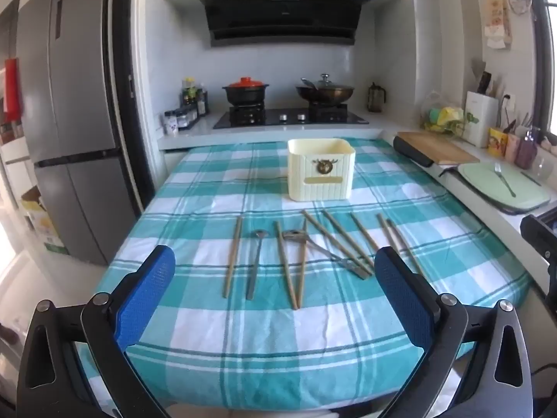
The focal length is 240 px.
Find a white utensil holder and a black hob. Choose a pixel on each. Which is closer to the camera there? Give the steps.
White utensil holder: pixel (321, 165), depth: about 54.6 cm
Black hob: pixel (250, 115), depth: about 119.9 cm
Depths: 54.6 < 119.9
Closer: white utensil holder
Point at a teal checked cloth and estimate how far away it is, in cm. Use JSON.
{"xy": [205, 348], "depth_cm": 25.2}
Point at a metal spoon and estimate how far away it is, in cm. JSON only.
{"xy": [261, 233], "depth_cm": 48.0}
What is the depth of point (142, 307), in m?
0.075
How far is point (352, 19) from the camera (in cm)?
111.3
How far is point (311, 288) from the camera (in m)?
0.349
